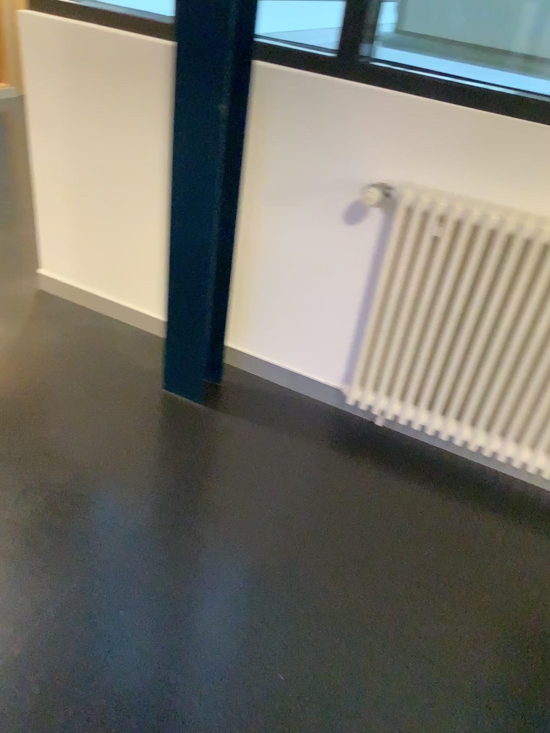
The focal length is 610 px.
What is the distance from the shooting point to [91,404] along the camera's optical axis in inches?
80.0

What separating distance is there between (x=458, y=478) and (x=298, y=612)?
759 millimetres

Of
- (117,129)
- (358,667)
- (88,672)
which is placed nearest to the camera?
(88,672)

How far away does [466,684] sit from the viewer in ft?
4.58

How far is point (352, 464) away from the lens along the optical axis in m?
1.98

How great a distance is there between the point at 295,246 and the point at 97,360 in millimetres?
850

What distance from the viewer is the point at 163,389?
6.99 ft

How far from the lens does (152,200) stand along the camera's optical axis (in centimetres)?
220

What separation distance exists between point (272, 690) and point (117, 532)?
57 cm

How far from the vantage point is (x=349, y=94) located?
1.70 m

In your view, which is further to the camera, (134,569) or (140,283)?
(140,283)

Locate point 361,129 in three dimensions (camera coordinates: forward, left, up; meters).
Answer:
(1.73, -0.25, 0.65)

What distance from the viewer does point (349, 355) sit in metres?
2.10

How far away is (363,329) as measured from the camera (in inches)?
78.8

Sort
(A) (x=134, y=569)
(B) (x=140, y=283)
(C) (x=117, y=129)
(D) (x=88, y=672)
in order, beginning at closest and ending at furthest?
(D) (x=88, y=672), (A) (x=134, y=569), (C) (x=117, y=129), (B) (x=140, y=283)

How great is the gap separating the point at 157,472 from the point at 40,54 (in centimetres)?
149

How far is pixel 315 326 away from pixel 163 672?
1189mm

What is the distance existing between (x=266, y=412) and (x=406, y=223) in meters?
0.80

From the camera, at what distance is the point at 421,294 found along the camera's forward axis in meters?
1.81

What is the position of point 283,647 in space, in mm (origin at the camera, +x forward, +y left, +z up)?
(1419, -22, -673)

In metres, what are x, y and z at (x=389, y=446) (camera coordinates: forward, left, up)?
(2.08, -0.40, -0.30)

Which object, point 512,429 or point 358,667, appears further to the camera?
point 512,429

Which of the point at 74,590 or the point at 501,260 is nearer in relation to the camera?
the point at 74,590
